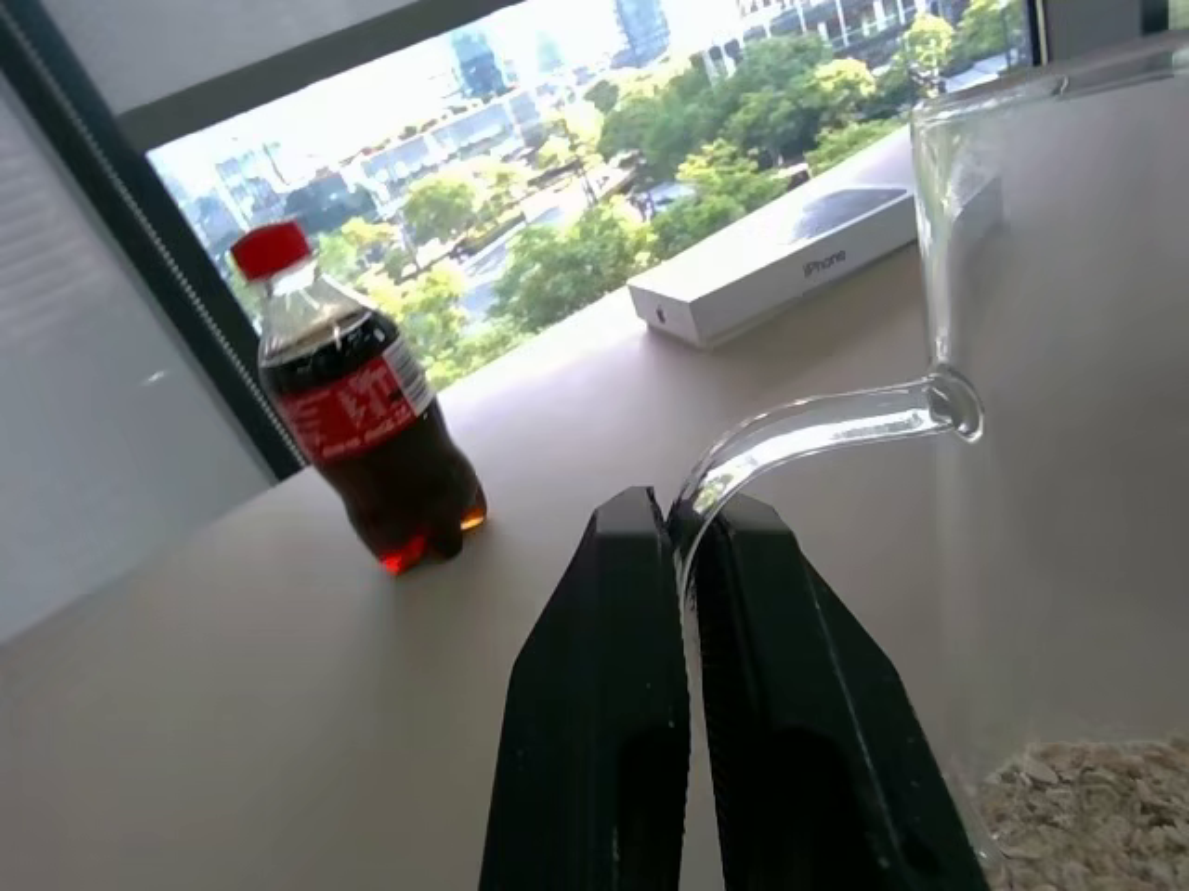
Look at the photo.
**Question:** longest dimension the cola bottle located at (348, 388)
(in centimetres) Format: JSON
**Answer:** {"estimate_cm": 15.0}

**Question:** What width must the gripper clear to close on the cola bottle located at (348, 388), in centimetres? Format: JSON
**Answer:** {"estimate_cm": 5.4}

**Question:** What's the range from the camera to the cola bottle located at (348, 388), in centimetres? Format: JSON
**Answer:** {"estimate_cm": 27.4}

